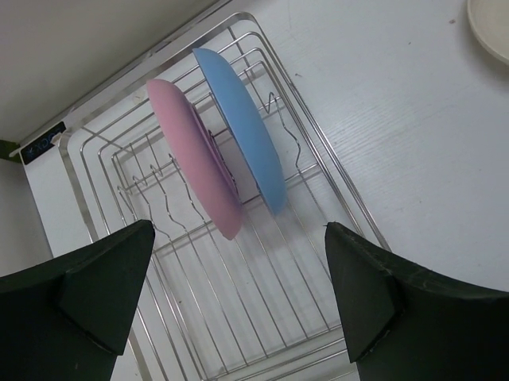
Length of the blue plate seen at 237,106? Roughly is fine. Answer: 0.16 meters.
Which sits further from the lens, the pink plate seen at 193,147 or the rack? Answer: The rack.
Quick one: depth of the blue plate seen at 237,106? Roughly is fine. Answer: 0.26 meters.
